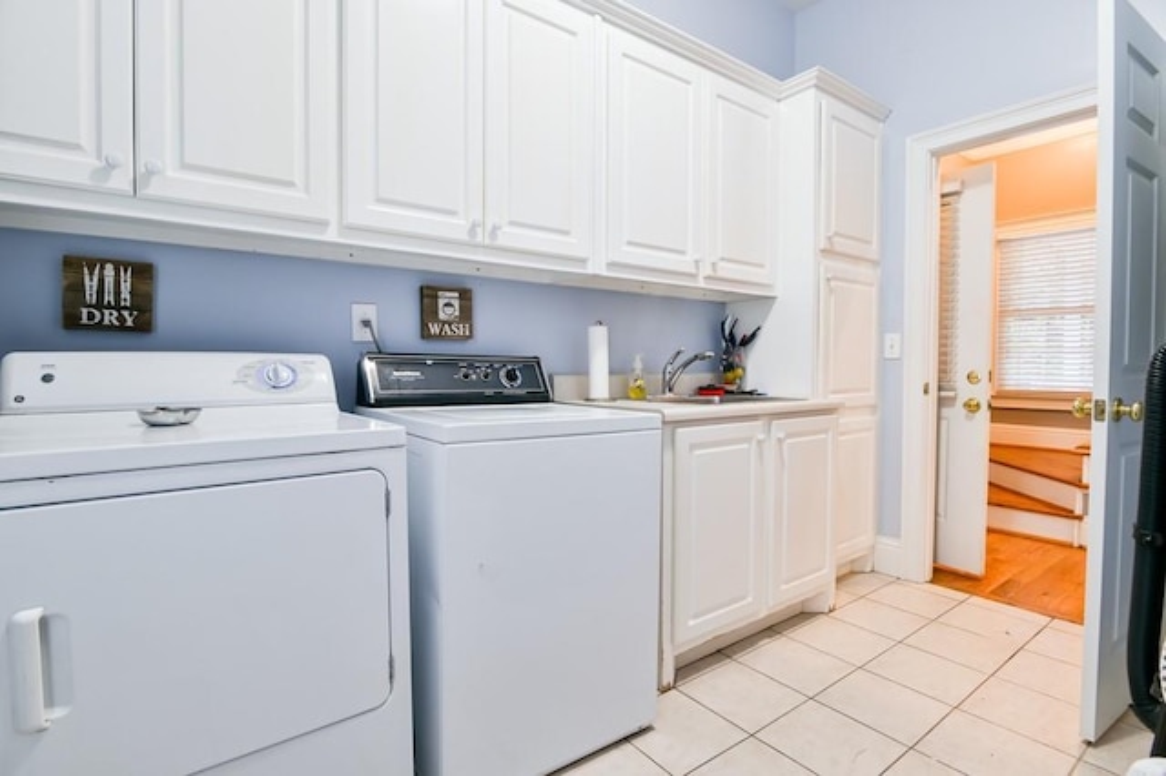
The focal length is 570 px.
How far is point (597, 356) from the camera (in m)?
2.203
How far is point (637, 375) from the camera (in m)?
2.371
